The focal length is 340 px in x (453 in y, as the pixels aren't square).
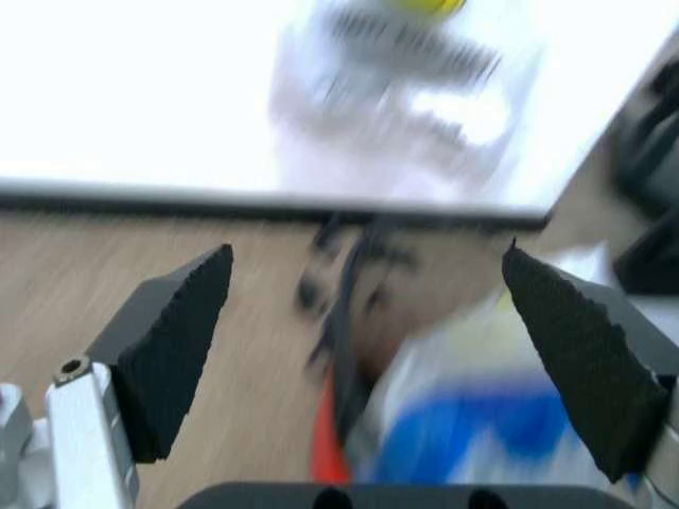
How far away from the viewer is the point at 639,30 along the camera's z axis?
0.61 m

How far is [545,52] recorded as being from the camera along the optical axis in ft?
2.01

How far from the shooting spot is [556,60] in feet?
2.06

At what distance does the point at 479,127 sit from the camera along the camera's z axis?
69.3 centimetres

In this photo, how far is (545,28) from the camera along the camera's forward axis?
0.58 m

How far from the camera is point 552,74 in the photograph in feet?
2.12

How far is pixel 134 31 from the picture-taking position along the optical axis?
51.5 centimetres

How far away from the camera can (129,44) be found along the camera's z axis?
1.698 feet

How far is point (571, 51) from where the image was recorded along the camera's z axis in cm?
62.1
